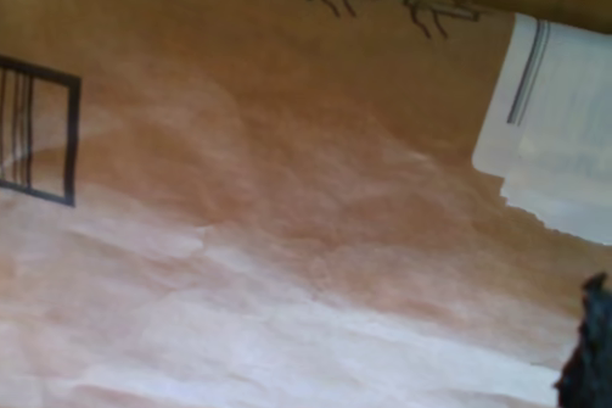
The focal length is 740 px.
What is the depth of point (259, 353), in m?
0.24
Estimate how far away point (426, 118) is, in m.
0.18
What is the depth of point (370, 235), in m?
0.20
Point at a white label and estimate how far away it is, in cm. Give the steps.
Position in the image: (557, 129)
Edge pixels: (542, 22), (542, 221)
Apparent span = 221 - 22 = 199 px
Actual span ≈ 4.6 cm
Depth = focal length × actual span / apparent span = 740 × 4.6 / 199 = 17.1 cm
